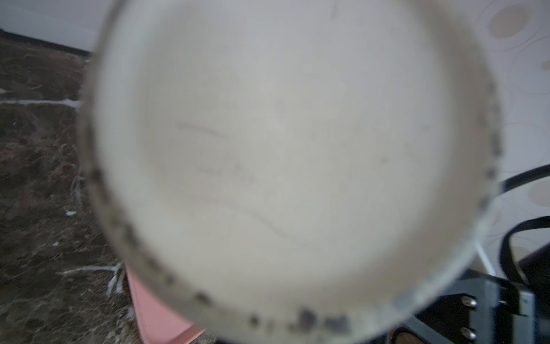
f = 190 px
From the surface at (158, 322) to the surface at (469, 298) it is 29.6cm.
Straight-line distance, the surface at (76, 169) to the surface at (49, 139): 4.4cm.
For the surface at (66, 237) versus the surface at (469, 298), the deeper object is the surface at (66, 237).
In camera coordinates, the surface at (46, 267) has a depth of 18.1cm.
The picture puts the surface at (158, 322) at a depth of 21.2cm.
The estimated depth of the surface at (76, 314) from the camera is 18.0cm.
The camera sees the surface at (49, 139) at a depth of 22.9cm.
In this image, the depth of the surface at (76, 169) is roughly 23.3cm.
